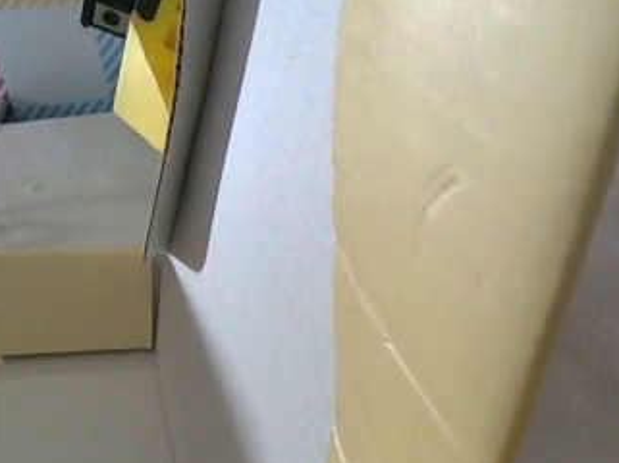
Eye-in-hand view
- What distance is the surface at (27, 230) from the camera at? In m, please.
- 0.536m from the camera.
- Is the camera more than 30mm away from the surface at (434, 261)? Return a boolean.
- true
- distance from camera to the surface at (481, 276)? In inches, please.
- Estimated at 2.4in.
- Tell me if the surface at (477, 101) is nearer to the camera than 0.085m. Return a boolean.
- true
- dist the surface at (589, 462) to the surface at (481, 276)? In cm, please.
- I get 30.1cm.
